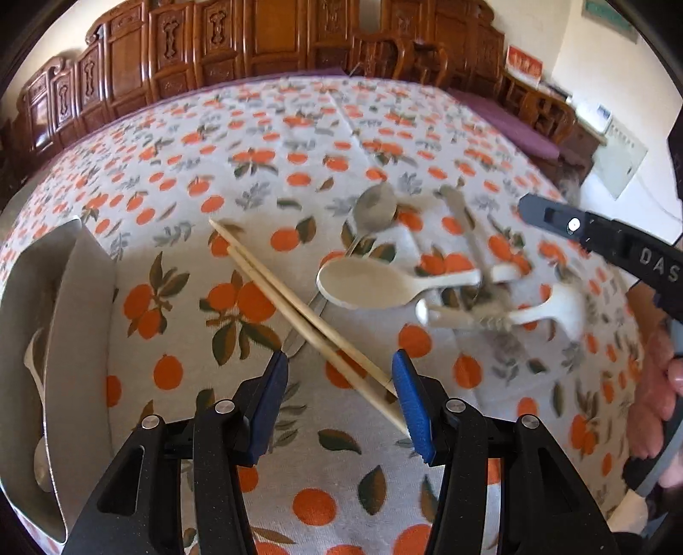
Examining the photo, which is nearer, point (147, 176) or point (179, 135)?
point (147, 176)

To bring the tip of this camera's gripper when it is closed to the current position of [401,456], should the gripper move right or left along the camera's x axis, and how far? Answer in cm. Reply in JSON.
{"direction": "right", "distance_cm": 3.0}

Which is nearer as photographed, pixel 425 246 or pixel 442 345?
pixel 442 345

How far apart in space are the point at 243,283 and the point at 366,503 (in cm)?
14.1

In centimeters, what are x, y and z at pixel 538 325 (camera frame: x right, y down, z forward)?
(14.6, 2.6, 15.3)

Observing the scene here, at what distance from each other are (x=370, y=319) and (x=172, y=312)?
0.121m

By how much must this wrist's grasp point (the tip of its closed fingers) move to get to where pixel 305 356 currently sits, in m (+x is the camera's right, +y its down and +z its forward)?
(-0.018, 0.000, 0.003)

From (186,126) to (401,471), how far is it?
45.4cm

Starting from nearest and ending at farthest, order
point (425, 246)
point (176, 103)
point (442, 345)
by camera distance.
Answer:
point (442, 345), point (425, 246), point (176, 103)

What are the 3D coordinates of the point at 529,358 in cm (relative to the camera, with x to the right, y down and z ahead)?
(12.7, 4.6, 14.0)

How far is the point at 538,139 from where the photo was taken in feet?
2.219

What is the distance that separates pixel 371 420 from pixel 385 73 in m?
0.845

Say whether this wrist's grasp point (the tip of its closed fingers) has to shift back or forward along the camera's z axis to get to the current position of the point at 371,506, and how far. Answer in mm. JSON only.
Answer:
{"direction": "back", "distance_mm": 36}

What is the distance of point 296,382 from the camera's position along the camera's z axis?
126 millimetres

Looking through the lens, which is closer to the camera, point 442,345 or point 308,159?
point 442,345

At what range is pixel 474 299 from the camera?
16.0 centimetres

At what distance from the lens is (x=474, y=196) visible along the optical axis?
22.3 centimetres

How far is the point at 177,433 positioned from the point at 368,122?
360 mm

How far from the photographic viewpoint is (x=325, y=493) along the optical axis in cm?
9.7

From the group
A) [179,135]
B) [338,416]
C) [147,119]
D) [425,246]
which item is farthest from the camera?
[147,119]

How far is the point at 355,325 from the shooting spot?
0.474 ft

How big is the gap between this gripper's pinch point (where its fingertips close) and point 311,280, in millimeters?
52

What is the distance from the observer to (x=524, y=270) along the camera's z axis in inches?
7.08

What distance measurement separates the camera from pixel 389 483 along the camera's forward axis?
0.333 ft

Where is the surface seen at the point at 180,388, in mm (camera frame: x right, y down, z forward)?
(-87, 53, 116)

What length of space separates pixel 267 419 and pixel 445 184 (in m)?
0.245

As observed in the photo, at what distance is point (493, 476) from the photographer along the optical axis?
10.1 cm
